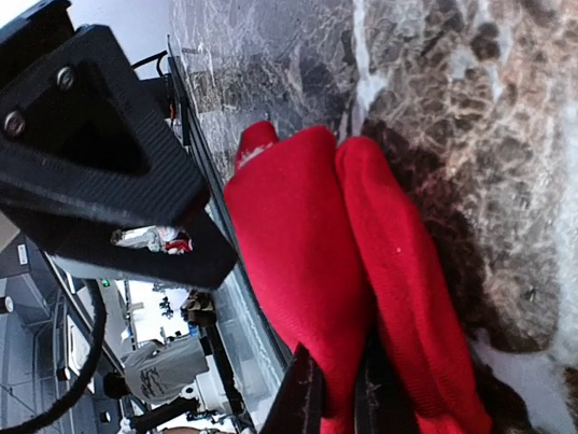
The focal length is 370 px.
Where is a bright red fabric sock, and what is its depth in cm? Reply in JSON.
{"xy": [422, 336], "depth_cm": 6.1}
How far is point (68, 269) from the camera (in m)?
0.116
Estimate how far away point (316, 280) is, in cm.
7.2
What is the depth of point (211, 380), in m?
0.895
